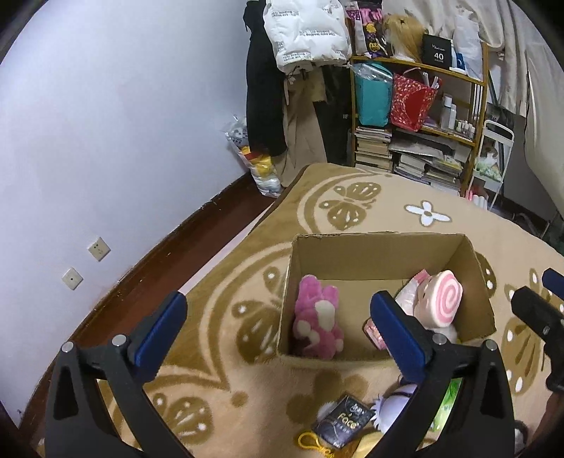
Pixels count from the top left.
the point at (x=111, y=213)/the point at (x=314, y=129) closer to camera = point at (x=111, y=213)
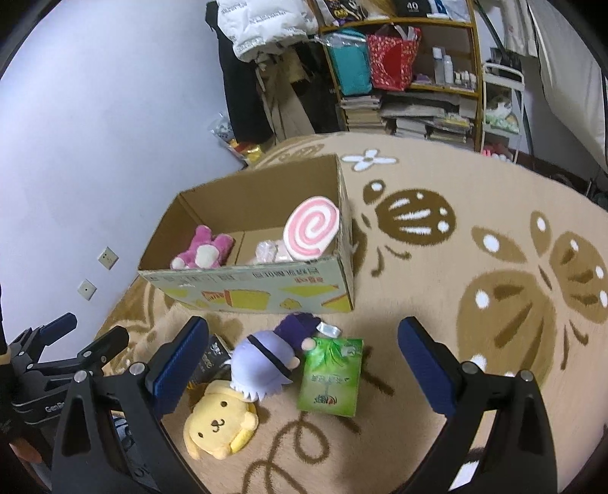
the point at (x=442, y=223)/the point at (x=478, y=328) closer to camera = point at (x=478, y=328)
